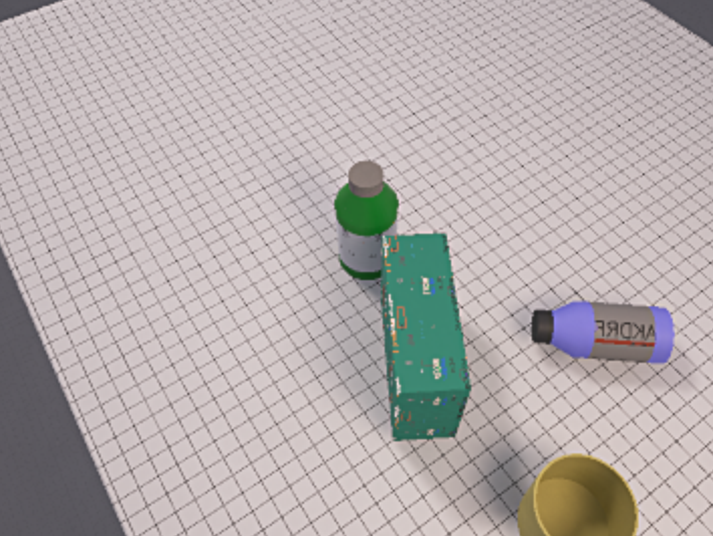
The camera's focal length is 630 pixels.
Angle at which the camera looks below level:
57°
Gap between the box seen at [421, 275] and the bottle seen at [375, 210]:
2.4 cm
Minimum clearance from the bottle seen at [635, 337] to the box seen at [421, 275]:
7.8 cm
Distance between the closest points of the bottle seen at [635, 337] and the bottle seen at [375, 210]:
13.9 cm
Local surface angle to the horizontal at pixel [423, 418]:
90°
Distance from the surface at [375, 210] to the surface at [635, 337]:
24.2 cm
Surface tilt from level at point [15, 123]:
0°
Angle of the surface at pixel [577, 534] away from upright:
90°
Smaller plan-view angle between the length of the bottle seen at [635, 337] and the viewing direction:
82°
